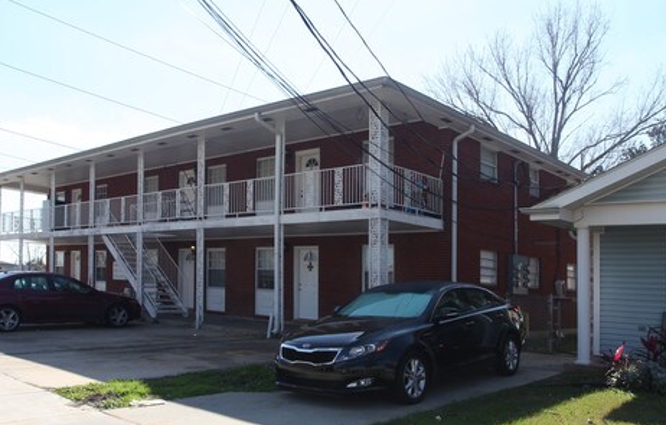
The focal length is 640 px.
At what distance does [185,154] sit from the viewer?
69.8 ft

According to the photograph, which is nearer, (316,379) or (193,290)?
(316,379)

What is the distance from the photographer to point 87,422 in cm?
665

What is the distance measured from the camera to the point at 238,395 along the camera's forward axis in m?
8.30

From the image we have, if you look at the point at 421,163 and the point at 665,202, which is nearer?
the point at 665,202

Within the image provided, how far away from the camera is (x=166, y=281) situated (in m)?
20.8

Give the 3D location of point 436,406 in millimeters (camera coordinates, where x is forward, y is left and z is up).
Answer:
(7755, -1233, -2338)

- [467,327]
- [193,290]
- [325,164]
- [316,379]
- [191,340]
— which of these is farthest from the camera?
[193,290]

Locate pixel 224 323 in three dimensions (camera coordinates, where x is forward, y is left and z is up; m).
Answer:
(18.43, 3.16, -3.22)

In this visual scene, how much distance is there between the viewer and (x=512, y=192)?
1944 cm

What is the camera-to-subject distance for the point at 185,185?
891 inches

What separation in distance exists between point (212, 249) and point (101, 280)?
7486mm

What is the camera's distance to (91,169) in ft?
72.6

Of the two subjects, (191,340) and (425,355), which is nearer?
(425,355)

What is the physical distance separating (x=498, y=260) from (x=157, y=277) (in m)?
10.7

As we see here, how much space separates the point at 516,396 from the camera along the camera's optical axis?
840 cm

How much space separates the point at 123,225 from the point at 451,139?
428 inches

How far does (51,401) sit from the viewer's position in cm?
762

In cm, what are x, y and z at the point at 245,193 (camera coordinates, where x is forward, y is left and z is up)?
(1891, 259, 56)

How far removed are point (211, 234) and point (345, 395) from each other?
496 inches

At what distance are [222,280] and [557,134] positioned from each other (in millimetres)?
22095

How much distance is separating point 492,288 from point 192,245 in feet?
32.6

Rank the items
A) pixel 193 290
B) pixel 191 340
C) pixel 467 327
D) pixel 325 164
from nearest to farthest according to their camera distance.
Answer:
pixel 467 327 < pixel 191 340 < pixel 325 164 < pixel 193 290
